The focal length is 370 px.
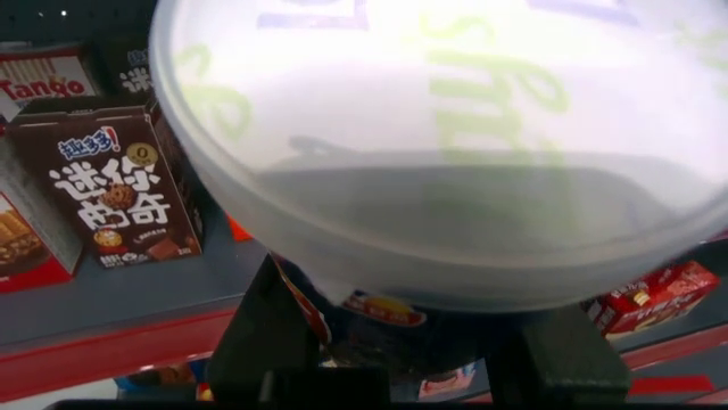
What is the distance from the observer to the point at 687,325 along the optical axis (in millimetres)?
719

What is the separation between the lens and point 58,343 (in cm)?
29.6

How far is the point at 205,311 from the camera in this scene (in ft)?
1.046

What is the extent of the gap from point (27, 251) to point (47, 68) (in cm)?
19.3

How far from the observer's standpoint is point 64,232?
322 millimetres

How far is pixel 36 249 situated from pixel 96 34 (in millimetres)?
236

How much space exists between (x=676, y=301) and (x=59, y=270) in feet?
2.873

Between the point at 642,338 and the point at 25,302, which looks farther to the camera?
the point at 642,338

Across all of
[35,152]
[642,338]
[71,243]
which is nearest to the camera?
[35,152]

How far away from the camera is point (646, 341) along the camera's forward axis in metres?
0.712

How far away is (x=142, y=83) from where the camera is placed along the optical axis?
0.403 m

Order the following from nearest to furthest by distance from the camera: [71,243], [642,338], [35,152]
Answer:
[35,152]
[71,243]
[642,338]

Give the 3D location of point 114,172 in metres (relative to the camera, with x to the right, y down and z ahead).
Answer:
(-0.189, -0.028, 0.279)

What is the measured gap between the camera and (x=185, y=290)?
329 mm

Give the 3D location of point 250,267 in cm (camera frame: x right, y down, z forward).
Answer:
(-10.6, 5.3, 34.8)

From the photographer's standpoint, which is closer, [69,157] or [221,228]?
[69,157]

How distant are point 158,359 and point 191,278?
7.1cm

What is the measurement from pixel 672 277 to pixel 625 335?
0.448 ft

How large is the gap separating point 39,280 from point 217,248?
0.491ft

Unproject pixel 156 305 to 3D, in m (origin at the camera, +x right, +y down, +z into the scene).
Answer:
(-0.179, 0.082, 0.319)

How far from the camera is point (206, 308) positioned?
320 mm

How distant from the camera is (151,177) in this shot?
289 millimetres

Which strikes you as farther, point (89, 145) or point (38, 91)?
point (38, 91)
